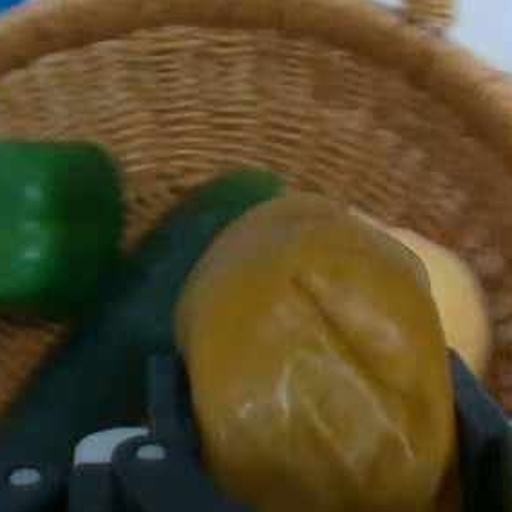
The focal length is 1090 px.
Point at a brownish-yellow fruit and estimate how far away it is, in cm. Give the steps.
Position in the image: (310, 324)
Endpoints: (196, 407), (447, 375)
Apparent size = √((447 − 196)² + (407 − 375)²) = 253 px
Physical size ≈ 3.8 cm
Distance from the camera = focal length × physical size ÷ apparent size = 1090 × 3.8 ÷ 253 = 16.4 cm
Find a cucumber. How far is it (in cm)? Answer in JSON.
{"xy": [87, 388], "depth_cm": 35.8}
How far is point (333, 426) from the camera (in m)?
0.16
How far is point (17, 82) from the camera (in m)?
0.41
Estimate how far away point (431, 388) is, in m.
0.16
